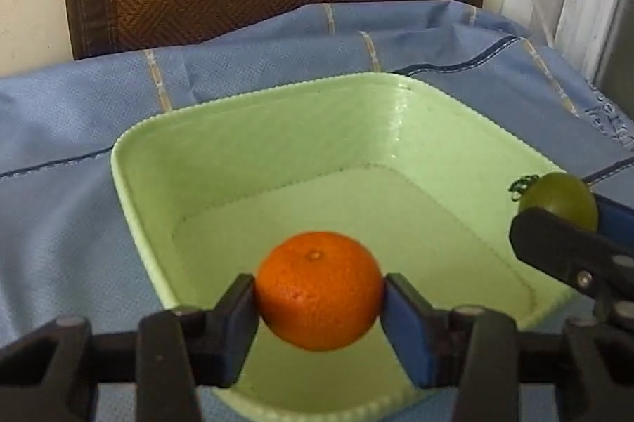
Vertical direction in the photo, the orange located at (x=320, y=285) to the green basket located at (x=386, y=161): up.
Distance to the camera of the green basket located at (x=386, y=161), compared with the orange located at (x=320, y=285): farther.
